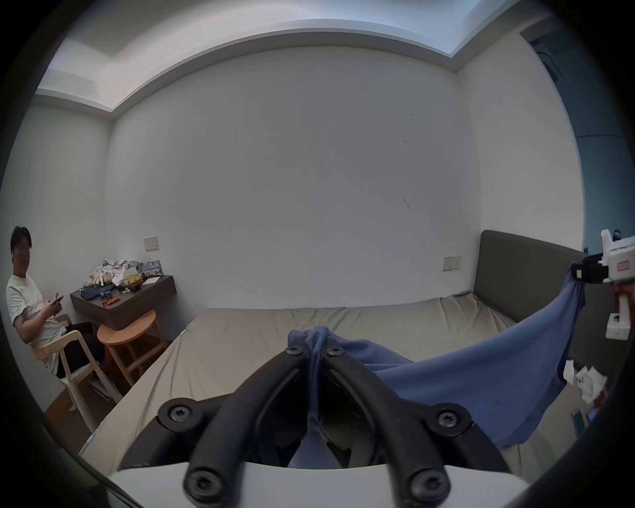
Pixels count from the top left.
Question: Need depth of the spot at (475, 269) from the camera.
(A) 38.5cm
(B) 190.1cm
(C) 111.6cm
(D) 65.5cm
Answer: (C) 111.6cm

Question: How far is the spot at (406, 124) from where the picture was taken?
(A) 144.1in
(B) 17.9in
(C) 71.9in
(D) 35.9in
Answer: (D) 35.9in

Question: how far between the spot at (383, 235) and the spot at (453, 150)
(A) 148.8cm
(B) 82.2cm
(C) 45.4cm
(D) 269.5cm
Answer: (B) 82.2cm

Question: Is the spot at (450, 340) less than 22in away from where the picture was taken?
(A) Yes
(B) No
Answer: (B) No

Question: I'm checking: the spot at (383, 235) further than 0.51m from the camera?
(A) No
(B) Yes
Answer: (B) Yes

